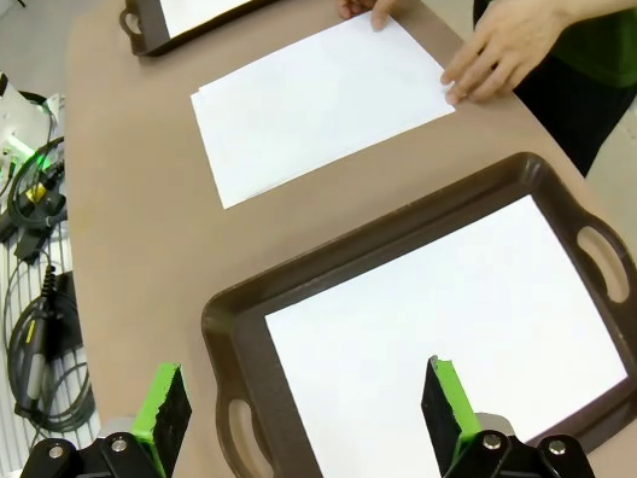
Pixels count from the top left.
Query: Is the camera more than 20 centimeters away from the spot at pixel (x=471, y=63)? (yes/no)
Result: Yes.
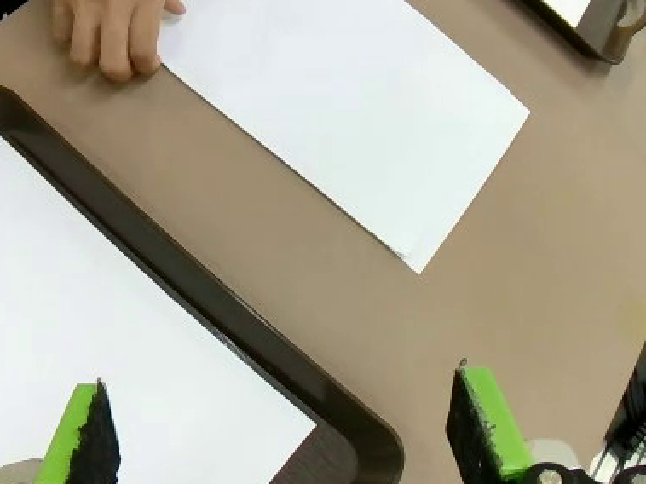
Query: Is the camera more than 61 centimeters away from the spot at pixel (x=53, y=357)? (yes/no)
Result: No.
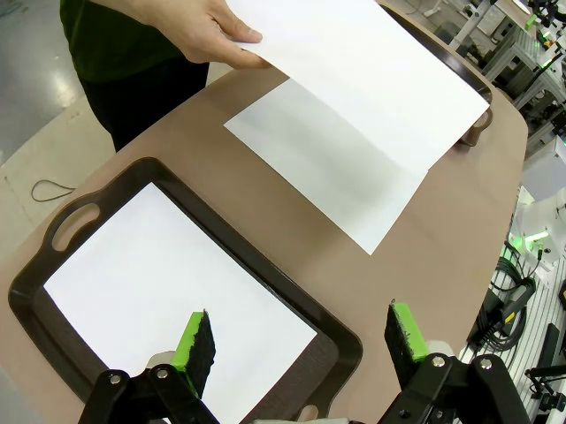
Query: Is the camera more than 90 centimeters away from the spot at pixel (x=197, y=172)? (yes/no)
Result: No.
